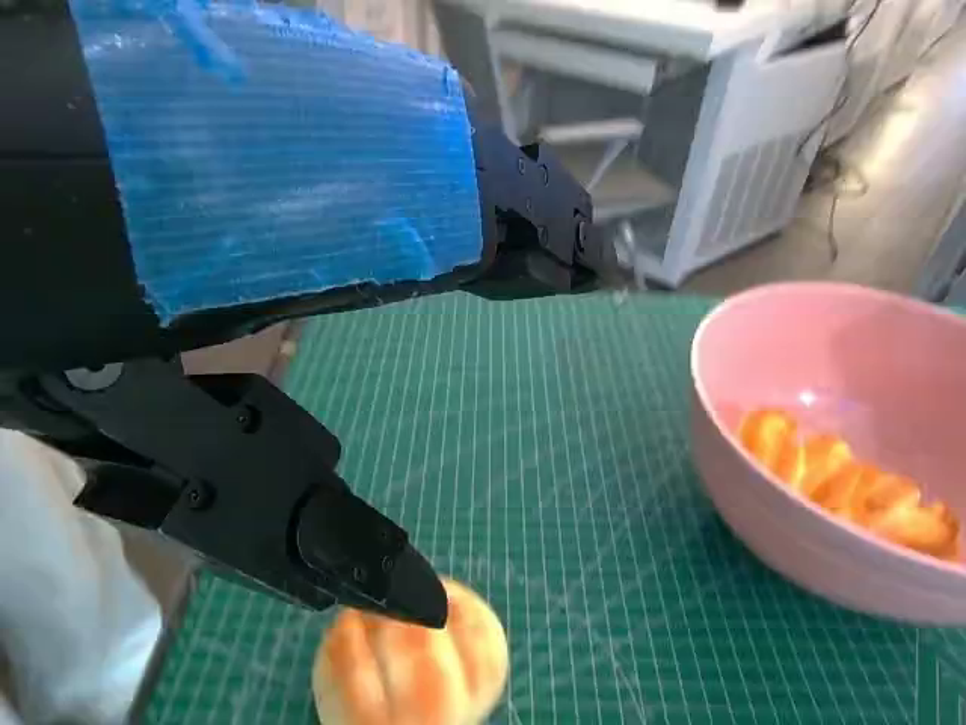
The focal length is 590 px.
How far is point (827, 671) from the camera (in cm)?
26.8
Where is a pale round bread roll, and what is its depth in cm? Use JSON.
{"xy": [384, 671], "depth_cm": 21.4}
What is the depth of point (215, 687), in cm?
25.2
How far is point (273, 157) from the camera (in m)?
0.058
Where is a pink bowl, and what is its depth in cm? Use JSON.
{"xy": [867, 363], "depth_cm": 35.2}
